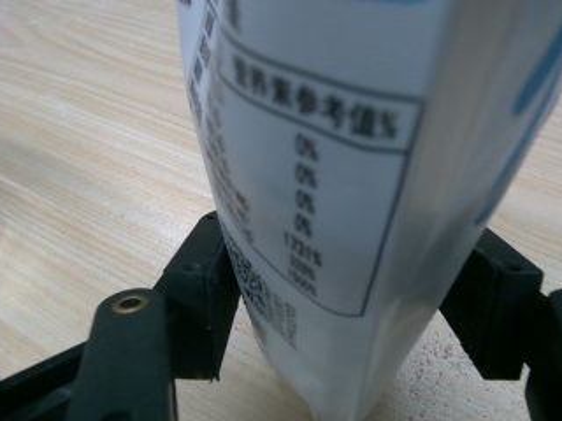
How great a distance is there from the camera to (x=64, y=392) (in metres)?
0.07

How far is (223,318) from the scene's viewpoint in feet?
0.26

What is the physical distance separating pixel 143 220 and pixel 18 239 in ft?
0.16

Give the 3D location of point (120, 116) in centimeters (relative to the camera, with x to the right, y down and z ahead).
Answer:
(-8.7, -5.1, 21.1)

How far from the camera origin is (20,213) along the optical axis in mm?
170

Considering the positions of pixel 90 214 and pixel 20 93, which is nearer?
pixel 90 214

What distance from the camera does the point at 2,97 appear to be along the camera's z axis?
0.734 ft

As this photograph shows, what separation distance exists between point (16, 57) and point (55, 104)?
0.216 ft

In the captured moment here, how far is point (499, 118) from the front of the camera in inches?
1.47

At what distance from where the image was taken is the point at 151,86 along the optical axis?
228mm

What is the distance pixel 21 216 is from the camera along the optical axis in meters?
0.17

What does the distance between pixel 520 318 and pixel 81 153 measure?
0.641 feet

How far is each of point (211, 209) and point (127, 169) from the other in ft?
0.16

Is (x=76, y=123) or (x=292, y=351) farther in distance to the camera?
(x=76, y=123)

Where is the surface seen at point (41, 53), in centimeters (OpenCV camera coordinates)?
(-15.4, -10.2, 25.3)

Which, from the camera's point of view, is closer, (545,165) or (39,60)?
(545,165)

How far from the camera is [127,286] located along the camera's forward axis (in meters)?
0.15
